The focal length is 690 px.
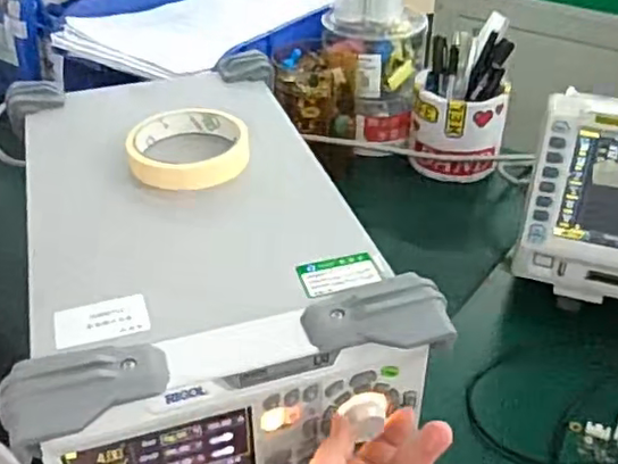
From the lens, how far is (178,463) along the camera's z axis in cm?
38.8

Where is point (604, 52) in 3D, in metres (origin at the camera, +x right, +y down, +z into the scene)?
(0.653, -0.395, 1.542)

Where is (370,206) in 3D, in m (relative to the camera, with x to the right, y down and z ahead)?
(0.064, -0.026, 0.716)

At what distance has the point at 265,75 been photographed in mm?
655

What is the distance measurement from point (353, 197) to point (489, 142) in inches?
6.56

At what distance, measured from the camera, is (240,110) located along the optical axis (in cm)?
60.1

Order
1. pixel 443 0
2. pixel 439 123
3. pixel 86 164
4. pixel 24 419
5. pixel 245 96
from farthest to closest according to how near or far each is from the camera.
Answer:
pixel 443 0
pixel 439 123
pixel 245 96
pixel 86 164
pixel 24 419

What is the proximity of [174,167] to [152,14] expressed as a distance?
0.459 meters

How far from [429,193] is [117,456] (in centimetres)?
51.0

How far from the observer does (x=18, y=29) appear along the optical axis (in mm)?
839

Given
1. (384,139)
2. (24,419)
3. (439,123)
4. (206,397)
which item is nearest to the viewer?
(24,419)

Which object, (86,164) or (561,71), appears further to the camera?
(561,71)

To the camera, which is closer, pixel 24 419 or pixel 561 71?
pixel 24 419

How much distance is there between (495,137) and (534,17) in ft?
3.275

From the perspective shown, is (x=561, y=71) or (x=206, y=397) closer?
(x=206, y=397)

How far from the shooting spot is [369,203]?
723mm

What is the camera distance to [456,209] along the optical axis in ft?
2.482

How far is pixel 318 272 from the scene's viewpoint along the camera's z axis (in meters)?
0.424

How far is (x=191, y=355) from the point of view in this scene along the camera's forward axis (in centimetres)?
36.9

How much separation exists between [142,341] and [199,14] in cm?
63.2

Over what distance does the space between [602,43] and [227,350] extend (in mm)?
1434

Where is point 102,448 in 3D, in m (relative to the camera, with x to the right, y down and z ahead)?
(-0.107, 0.113, 0.359)

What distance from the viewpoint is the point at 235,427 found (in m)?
0.384
